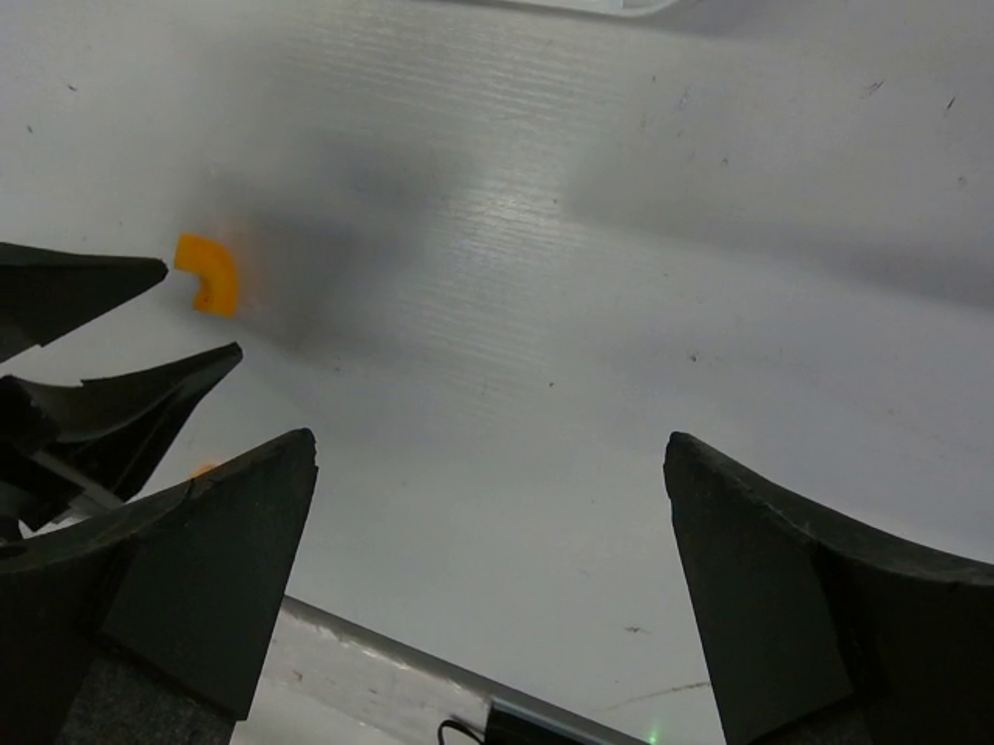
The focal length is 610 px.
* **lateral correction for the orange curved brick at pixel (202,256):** 14cm left
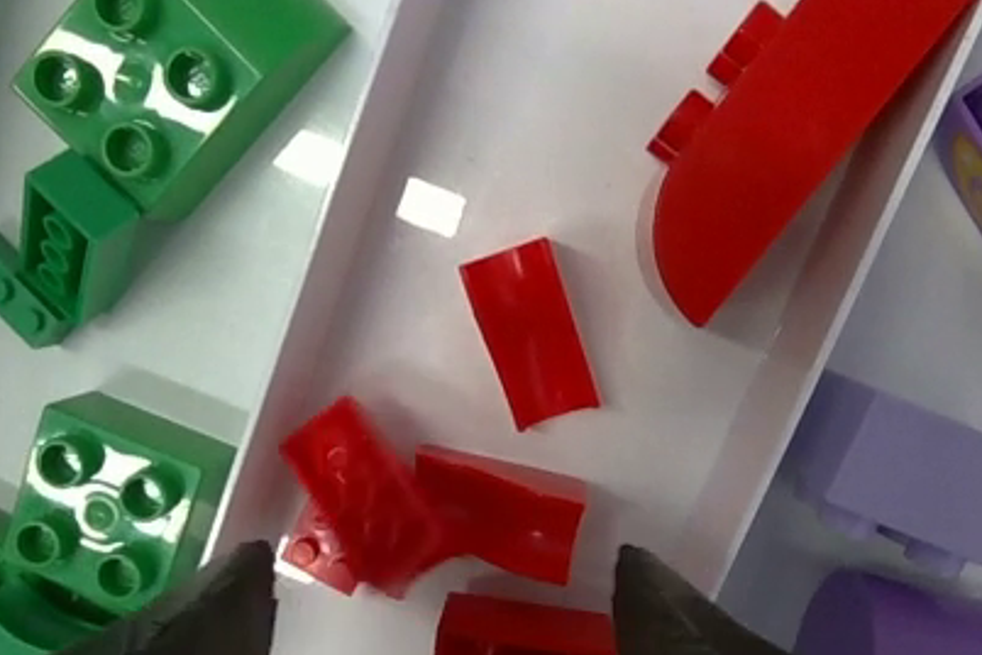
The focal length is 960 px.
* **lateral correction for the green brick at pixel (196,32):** 4cm left
